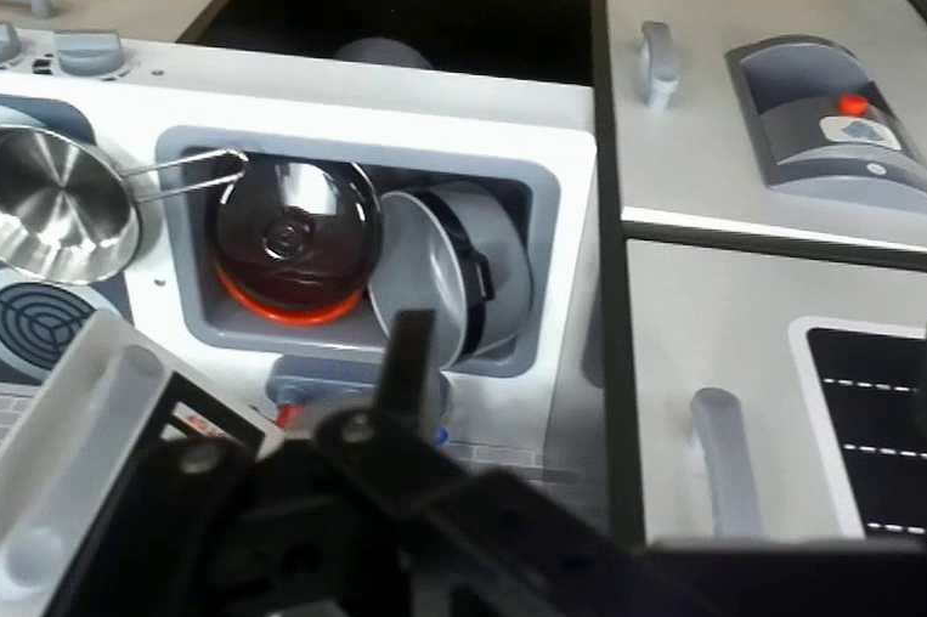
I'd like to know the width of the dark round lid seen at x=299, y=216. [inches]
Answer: I'd estimate 4.5 inches.
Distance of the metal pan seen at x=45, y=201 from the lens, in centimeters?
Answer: Close to 58.3 centimeters.
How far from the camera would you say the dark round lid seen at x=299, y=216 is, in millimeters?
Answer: Close to 597 millimeters.
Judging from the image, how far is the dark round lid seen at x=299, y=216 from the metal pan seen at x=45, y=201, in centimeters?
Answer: Somewhere around 16.3 centimeters.
